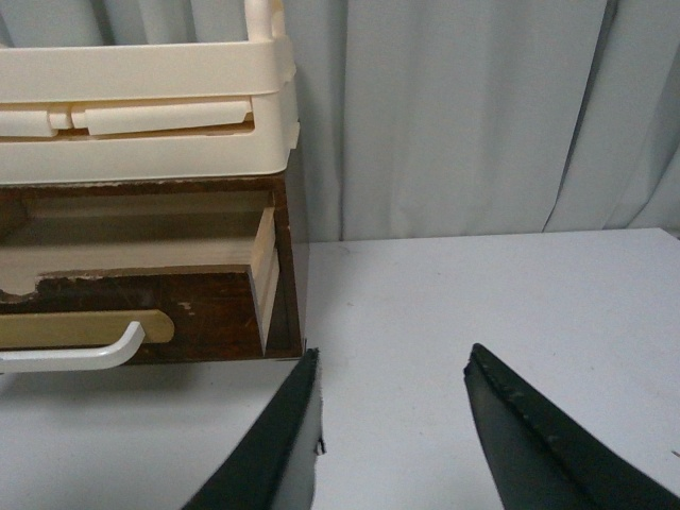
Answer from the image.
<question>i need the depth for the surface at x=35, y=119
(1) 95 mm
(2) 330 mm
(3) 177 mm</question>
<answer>(2) 330 mm</answer>
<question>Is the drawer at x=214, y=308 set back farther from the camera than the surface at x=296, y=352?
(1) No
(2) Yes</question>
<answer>(1) No</answer>
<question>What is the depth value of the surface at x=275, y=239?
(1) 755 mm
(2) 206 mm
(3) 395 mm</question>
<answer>(3) 395 mm</answer>
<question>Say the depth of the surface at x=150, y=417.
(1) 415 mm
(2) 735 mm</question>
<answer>(1) 415 mm</answer>
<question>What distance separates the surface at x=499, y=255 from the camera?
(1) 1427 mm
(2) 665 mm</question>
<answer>(2) 665 mm</answer>
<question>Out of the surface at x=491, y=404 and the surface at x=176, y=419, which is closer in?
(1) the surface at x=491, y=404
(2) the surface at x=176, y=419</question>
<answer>(1) the surface at x=491, y=404</answer>
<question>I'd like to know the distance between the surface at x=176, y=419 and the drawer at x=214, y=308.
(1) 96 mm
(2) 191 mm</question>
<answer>(2) 191 mm</answer>
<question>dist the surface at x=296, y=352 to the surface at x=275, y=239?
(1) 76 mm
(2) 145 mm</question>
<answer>(2) 145 mm</answer>
